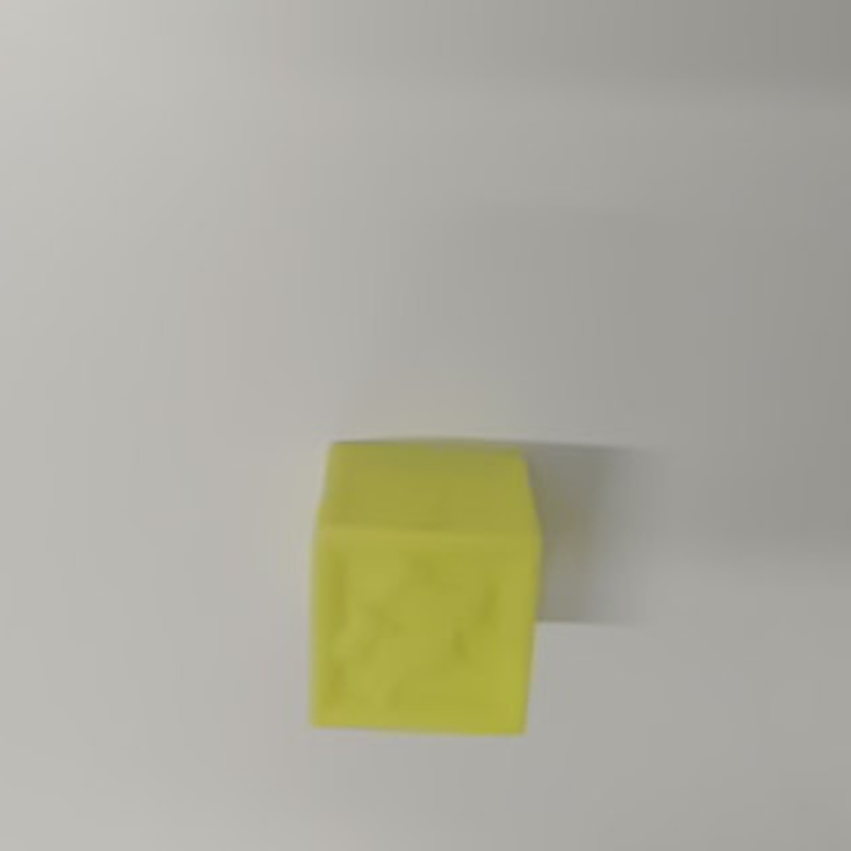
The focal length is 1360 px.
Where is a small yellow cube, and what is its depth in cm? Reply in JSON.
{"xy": [429, 531], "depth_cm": 32.7}
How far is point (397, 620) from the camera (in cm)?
33.0
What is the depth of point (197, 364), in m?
0.37
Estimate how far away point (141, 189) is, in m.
0.35
